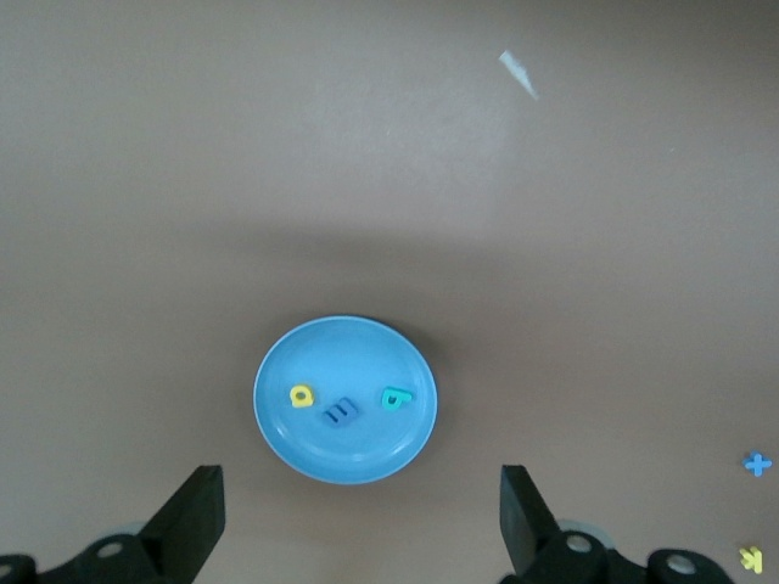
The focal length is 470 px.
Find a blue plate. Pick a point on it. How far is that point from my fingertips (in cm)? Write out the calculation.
Where the fingertips would meet: pixel (363, 475), depth ≈ 16.4 cm
Blue plate: pixel (345, 389), depth ≈ 52.8 cm
Forward = object depth - fingertip depth = 52.8 - 16.4 = 36.4 cm
Right of the fingertips ≈ -4.4 cm
Down from the fingertips ≈ 4.1 cm
Straight-line distance = √(forward² + right² + down²) = √(36.4² + (-4.4)² + 4.1²) = 36.9 cm
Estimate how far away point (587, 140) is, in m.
0.463
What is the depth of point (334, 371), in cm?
52.3
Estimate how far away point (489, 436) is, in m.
0.545
